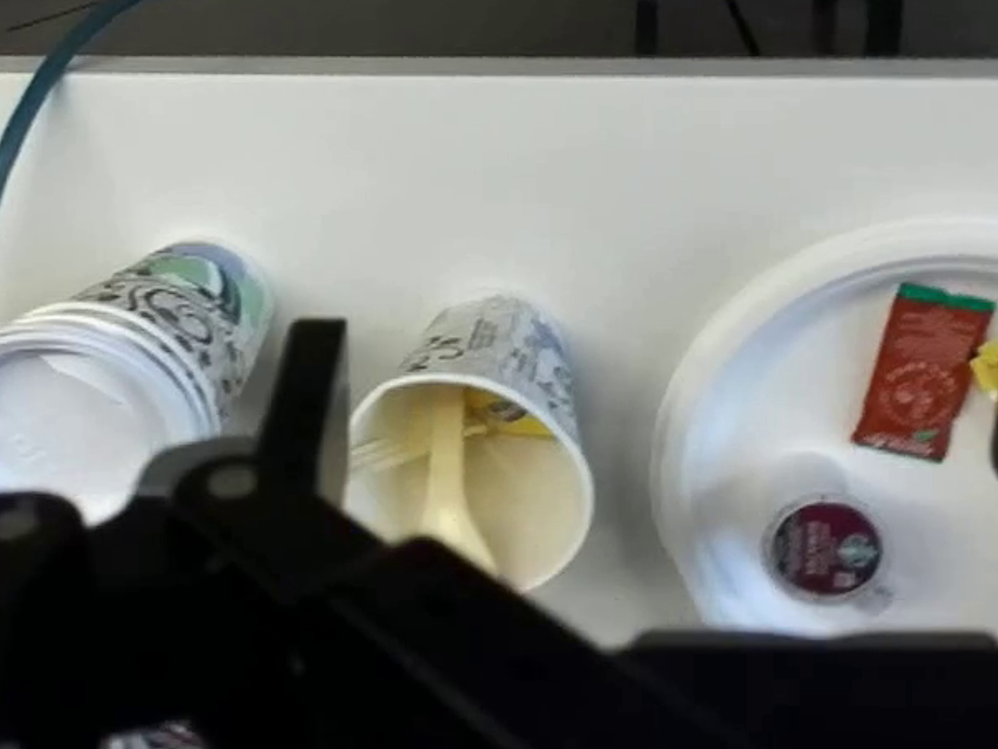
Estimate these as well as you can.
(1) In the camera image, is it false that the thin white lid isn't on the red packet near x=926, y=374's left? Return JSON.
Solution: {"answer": "yes"}
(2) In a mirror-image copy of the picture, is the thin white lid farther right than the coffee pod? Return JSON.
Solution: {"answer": "yes"}
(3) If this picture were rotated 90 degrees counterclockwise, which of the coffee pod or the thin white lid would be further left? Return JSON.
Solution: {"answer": "the thin white lid"}
